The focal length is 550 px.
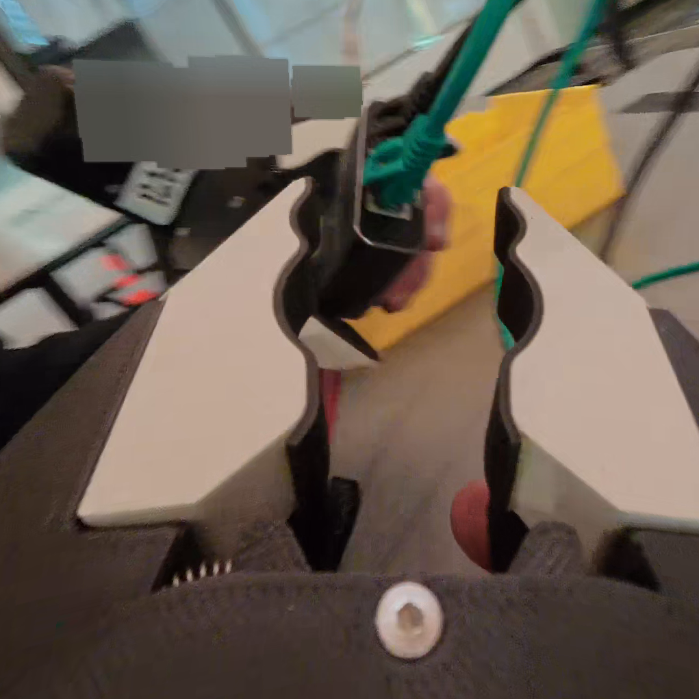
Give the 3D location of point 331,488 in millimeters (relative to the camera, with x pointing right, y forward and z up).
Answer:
(-8, 353, -76)

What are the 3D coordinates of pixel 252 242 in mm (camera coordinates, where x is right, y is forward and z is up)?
(-18, 107, 22)

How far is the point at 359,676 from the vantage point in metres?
0.052

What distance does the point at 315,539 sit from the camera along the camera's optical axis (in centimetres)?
31.4

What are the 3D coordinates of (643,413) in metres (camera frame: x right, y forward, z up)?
(0.040, 0.073, -0.008)

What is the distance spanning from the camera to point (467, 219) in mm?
435

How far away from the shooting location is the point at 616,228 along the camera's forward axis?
416 millimetres

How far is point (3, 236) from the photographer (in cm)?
57.4

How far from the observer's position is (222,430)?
7.6 cm

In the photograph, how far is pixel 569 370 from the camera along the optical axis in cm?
7.9

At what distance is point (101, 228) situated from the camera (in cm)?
59.3

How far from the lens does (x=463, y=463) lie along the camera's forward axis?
321 millimetres
